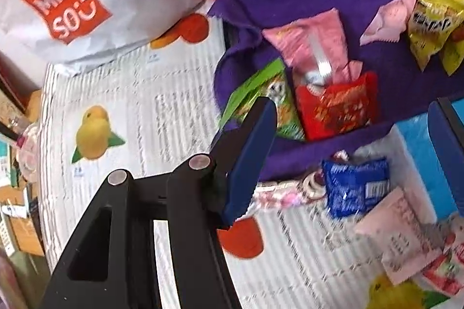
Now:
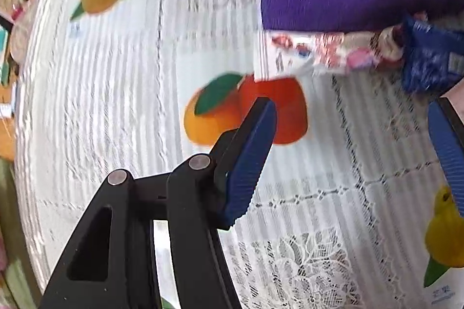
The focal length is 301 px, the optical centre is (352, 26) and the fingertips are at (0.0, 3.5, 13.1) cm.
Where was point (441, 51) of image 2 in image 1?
[356, 186]
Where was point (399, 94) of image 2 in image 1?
[330, 216]
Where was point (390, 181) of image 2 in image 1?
[330, 279]
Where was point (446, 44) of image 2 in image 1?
[361, 179]
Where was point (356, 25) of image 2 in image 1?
[285, 175]
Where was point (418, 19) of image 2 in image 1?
[337, 160]
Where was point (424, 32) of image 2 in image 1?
[340, 173]
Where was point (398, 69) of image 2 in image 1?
[324, 201]
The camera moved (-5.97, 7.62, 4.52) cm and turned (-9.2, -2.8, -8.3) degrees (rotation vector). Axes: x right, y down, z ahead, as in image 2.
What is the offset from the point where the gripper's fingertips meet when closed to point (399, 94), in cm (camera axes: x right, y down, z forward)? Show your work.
Same point in image 1: (330, 216)
Lens distortion: too large to triangulate
Depth ~ 19.9 cm
Right of the camera = (x - centre x) * depth / focal length = (399 - 352) * 19.9 / 301 = 3.1 cm
Down from the camera = (y - centre y) * depth / focal length = (94 - 26) * 19.9 / 301 = 4.5 cm
From the fingertips = (right, down, depth) - fingertips = (3.1, 4.5, 19.9) - (0.0, 3.5, 13.1) = (3.1, 1.0, 6.8) cm
Between the fingers? no
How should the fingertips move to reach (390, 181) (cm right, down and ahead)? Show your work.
Same point in image 1: (330, 279)
Lens distortion: too large to triangulate
Depth ~ 16.8 cm
Right of the camera ~ 2.4 cm
Down from the camera ~ 9.6 cm
From the fingertips = (right, down, depth) - fingertips = (2.4, 9.6, 16.8) - (0.0, 3.5, 13.1) = (2.4, 6.1, 3.7) cm
Between the fingers? no
